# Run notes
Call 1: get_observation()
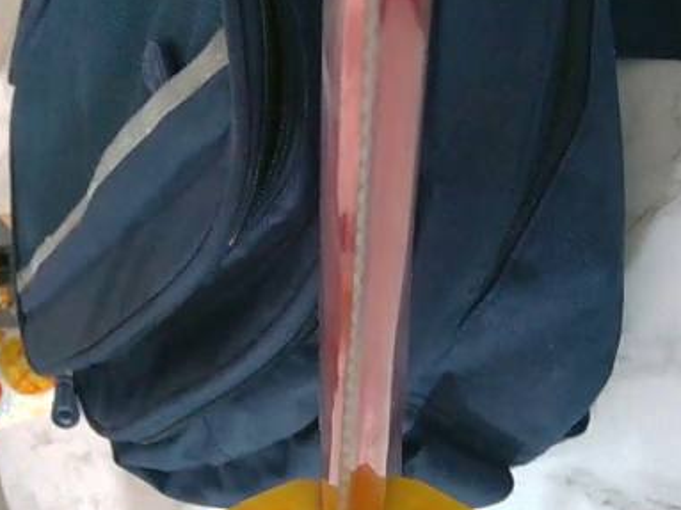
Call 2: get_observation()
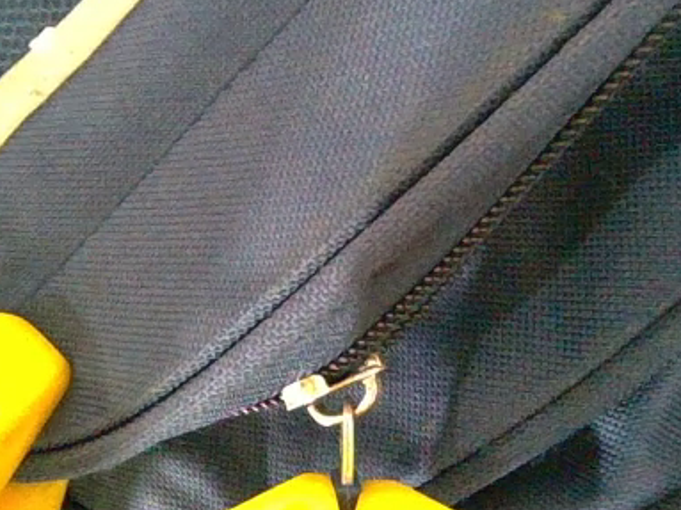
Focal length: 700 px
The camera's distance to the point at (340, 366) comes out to 9.6 centimetres.
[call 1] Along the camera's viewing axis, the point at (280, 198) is 18.7 centimetres out.
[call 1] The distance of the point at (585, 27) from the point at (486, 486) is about 15.1 centimetres.
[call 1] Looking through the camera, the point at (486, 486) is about 24.0 centimetres away.
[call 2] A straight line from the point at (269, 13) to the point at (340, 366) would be 5.0 centimetres long.
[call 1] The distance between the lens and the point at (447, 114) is 18.7 centimetres.
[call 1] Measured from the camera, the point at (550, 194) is 19.7 centimetres away.
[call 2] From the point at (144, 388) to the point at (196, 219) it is 2.5 centimetres.
